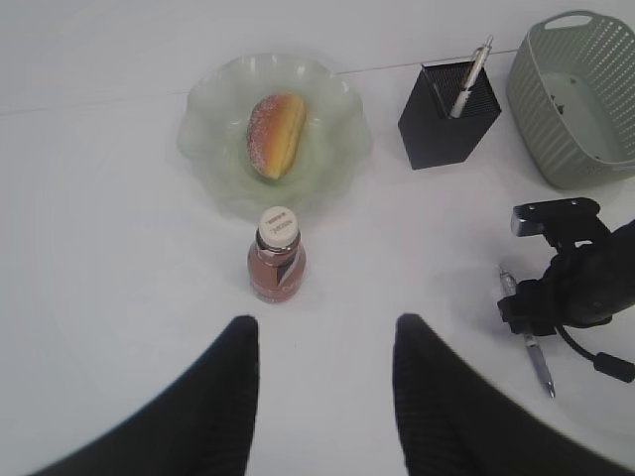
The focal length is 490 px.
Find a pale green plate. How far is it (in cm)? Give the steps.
Location: (335, 139)
Edges: (205, 184), (347, 84)
Span in pixels = sqrt((347 - 205)**2 + (184 - 84)**2) = 174 px
Physical span ~ 21.1 cm
Depth = focal length * physical span / span in pixels = 490 * 21.1 / 174 = 59.4 cm
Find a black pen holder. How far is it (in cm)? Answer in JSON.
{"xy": [438, 139], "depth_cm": 54.9}
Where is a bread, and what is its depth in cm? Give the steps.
Location: (276, 123)
Edges: (262, 175), (285, 92)
Span in pixels = sqrt((285 - 262)**2 + (175 - 92)**2) = 86 px
Physical span ~ 10.5 cm
Depth = focal length * physical span / span in pixels = 490 * 10.5 / 86 = 59.8 cm
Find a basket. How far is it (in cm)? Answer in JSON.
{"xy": [571, 76], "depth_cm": 69.2}
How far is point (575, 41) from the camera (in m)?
0.65
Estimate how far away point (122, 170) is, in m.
0.58
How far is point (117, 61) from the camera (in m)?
0.64
